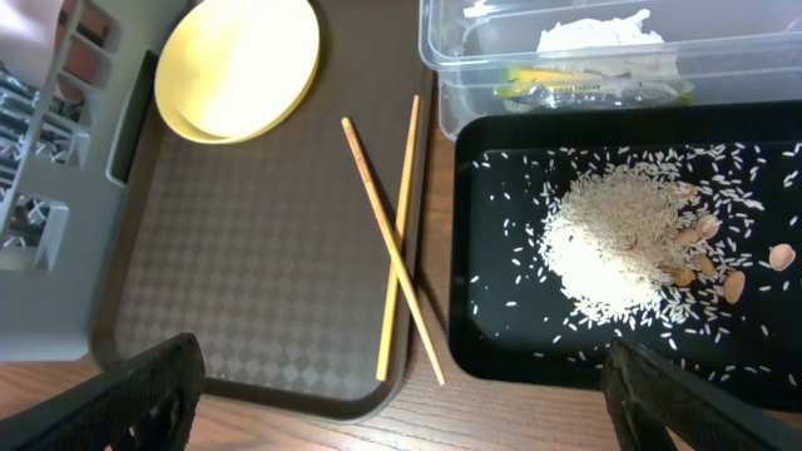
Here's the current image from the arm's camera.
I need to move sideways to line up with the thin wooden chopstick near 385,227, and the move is 1.1 cm left.
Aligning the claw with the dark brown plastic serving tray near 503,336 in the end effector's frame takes 7.7 cm right and 12.8 cm down.
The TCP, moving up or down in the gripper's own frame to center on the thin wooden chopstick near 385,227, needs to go 6.9 cm down.
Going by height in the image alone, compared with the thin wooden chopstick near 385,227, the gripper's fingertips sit lower.
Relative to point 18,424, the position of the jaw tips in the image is higher.
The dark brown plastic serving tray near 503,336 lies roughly 22.3 cm from the fingertips.
